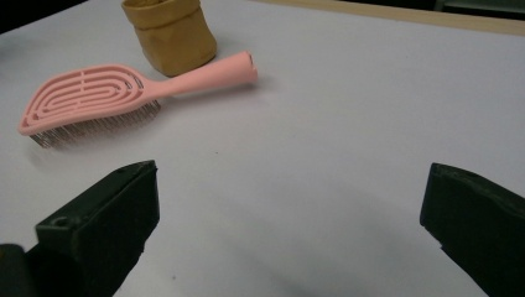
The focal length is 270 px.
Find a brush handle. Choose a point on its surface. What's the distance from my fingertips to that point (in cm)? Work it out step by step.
Where the fingertips would meet: pixel (283, 169), depth: about 11.2 cm
Brush handle: pixel (232, 71), depth: about 25.0 cm
Forward = object depth - fingertip depth = 25.0 - 11.2 = 13.8 cm
Right of the fingertips: about -3.6 cm
Down from the fingertips: about -8.1 cm
Total distance = sqrt(forward^2 + right^2 + down^2) = sqrt(13.8^2 + (-3.6)^2 + (-8.1)^2) = 16.4 cm
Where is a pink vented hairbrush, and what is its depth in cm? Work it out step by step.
Position in the image: (95, 99)
Edges: (21, 120), (250, 56)
Size in pixels = sqrt((250 - 21)^2 + (120 - 56)^2) = 238 px
True size: about 21.5 cm
Distance from the camera = focal length * true size / size in pixels = 270 * 21.5 / 238 = 24.4 cm
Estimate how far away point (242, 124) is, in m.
0.241
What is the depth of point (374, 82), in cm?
25.8
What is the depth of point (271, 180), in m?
0.195
